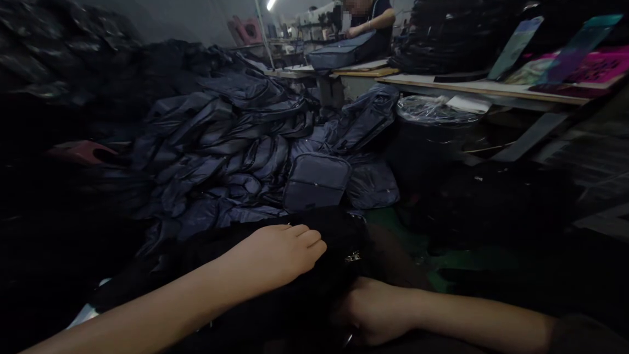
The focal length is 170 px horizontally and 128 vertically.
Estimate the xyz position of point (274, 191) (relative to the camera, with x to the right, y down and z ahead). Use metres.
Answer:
(-0.251, 0.126, 1.136)

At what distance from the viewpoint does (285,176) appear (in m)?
1.141

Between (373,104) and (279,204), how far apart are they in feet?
2.985

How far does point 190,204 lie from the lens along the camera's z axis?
128.1cm

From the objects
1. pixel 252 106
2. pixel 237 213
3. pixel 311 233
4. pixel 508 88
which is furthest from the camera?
pixel 252 106

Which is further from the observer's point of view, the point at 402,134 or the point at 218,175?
the point at 218,175

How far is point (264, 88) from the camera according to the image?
119.5 centimetres

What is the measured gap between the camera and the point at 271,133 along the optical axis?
125.3cm

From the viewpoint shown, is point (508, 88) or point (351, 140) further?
point (351, 140)

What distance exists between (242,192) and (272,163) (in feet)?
1.020

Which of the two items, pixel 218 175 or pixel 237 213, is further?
pixel 218 175

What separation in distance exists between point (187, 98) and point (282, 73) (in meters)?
0.858

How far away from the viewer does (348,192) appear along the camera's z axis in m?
1.055

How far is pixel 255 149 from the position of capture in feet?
3.920

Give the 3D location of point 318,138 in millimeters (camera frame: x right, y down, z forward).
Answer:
(36, -366, 1274)

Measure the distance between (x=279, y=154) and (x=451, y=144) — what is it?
37.17 inches

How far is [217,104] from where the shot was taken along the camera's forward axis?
1.073m

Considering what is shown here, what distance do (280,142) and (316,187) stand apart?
1.742 feet

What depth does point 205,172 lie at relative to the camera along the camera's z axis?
3.822ft

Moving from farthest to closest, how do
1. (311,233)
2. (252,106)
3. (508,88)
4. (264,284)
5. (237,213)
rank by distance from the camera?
(252,106) → (237,213) → (508,88) → (311,233) → (264,284)

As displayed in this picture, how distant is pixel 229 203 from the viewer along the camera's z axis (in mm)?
1078

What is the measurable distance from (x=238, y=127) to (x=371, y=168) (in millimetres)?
881

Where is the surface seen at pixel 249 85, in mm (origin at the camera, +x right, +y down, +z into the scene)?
(-412, -773, 1219)
